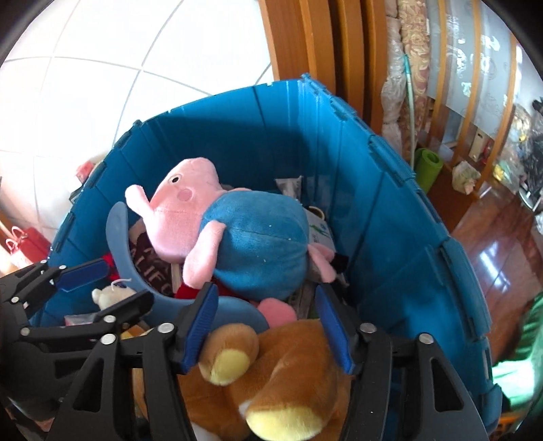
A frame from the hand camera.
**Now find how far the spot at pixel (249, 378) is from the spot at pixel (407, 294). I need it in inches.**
about 5.0 inches

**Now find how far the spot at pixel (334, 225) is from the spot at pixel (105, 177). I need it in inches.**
about 15.3 inches

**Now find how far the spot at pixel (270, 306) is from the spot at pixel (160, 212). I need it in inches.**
about 5.2 inches

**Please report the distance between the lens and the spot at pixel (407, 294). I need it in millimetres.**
about 130 millimetres

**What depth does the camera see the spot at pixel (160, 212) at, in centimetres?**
about 17.8 centimetres

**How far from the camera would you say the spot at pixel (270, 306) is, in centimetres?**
about 16.9 centimetres

